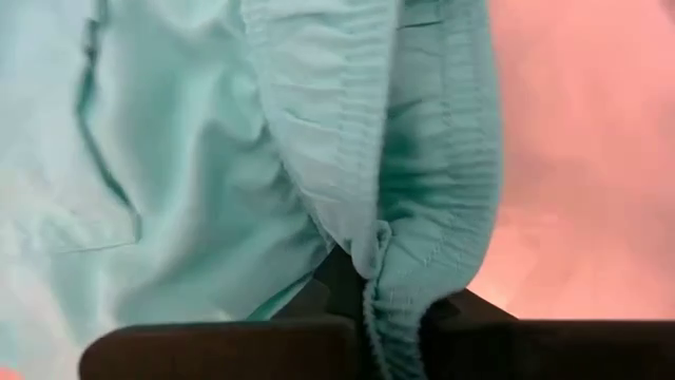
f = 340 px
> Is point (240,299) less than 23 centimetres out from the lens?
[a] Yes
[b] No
[a]
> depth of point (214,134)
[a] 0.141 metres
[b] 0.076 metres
[a]
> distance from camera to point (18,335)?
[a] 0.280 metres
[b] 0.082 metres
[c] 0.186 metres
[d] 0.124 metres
[c]
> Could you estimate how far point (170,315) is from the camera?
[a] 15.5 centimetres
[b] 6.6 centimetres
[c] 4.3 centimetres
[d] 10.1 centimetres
[a]
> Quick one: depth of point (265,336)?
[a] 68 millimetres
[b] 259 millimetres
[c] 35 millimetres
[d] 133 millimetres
[c]
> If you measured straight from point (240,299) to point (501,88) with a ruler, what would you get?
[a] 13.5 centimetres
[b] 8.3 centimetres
[a]
